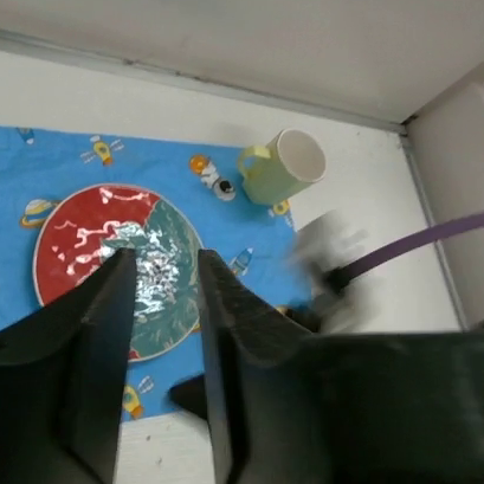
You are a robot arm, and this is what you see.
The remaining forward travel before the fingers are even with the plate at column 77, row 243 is 8.9 inches.
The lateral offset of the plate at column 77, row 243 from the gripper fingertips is 4.5 inches to the left.
